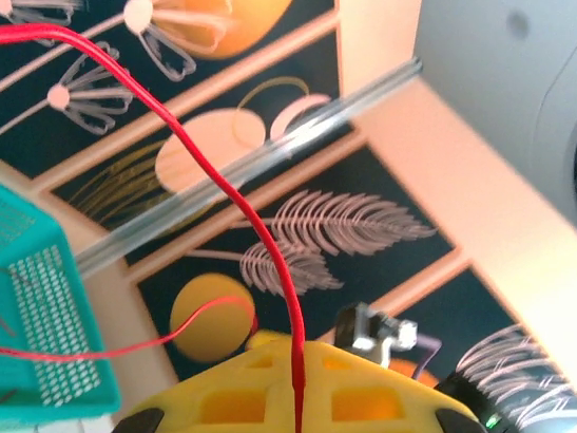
pixel (21, 88) camera depth: 0.56 meters.
camera distance pixel (540, 383) minus pixel (64, 359): 0.14 meters.
sensor-to-pixel (23, 264) distance: 0.68 meters.
